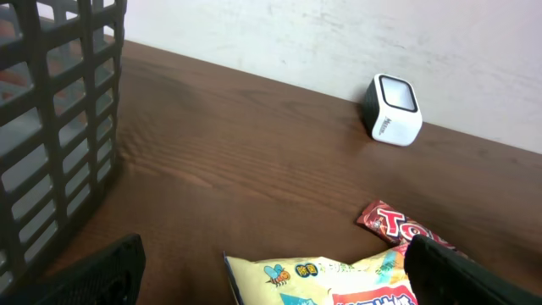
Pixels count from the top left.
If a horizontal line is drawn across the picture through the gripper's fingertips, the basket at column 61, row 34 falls above it.
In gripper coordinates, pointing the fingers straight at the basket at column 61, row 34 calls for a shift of 97 millimeters left and 66 millimeters up.
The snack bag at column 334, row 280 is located 146 millimeters from the end effector's fingertips.
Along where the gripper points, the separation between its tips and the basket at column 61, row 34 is 66 millimeters.
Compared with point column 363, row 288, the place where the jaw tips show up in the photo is higher.
